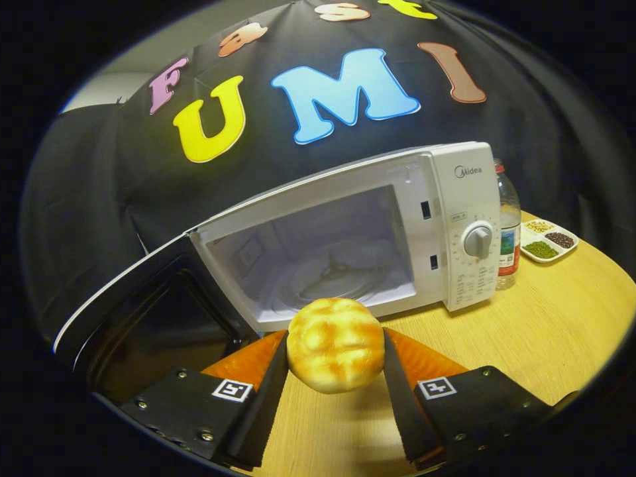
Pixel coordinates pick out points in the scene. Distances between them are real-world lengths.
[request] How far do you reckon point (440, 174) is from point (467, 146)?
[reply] Around 0.046 m.
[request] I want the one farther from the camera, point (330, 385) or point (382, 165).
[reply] Point (382, 165).
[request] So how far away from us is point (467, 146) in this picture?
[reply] Around 0.147 m.
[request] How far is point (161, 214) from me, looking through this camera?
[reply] Around 0.682 m.
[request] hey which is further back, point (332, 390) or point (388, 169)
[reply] Point (388, 169).
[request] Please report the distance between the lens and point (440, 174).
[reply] Around 0.164 m.
